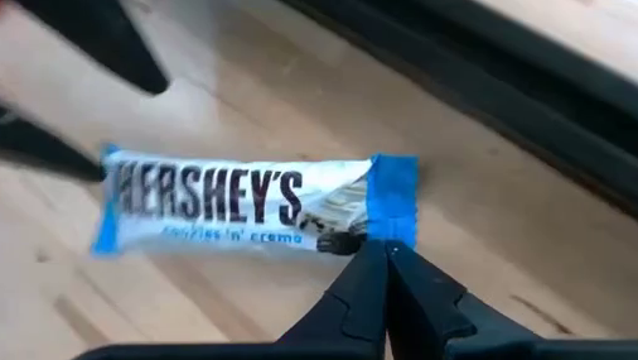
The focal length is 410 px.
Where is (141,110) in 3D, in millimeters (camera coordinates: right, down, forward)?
(-63, -25, 150)

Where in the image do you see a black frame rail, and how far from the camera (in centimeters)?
(544, 99), 8.2 centimeters

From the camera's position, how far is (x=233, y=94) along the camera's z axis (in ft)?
0.444

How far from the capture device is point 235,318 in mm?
129

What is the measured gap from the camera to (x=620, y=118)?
0.250 feet

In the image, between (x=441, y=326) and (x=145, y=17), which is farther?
(x=145, y=17)

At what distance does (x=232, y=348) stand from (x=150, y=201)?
8.2 cm

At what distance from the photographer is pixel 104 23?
10.9 cm

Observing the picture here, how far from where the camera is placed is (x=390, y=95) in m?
0.114

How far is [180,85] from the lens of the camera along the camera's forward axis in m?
0.144

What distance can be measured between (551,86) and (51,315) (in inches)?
7.22

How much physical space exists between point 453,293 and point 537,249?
0.125 feet

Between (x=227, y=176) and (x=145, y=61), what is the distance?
0.042m

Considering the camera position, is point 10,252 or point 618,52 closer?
point 618,52

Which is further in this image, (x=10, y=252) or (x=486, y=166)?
(x=10, y=252)

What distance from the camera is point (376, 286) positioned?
0.076 meters

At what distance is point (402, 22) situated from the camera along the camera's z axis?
9.5 centimetres

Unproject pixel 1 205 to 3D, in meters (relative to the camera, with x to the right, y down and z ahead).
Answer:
(-0.130, 0.010, 0.177)
